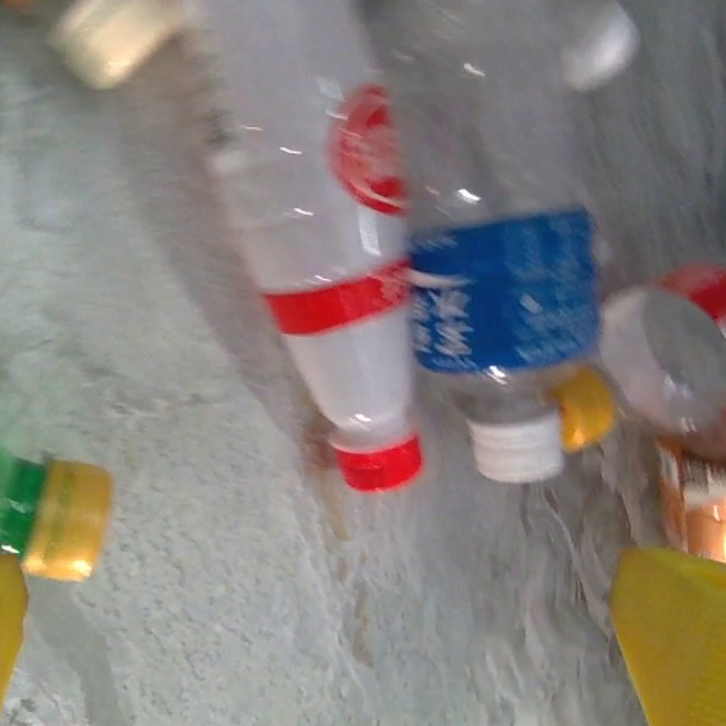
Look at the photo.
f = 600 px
Input: How far is the blue-labelled bottle at 507,297 in front of your fingers, counting only the direction they point? Use cm. No need to be exact. Leave out the unit.
Output: 10
Input: How far to the left or right of where the gripper is pointing is the blue-labelled bottle at 507,297? Use cm. No need to be exact.
Output: 6 to the right
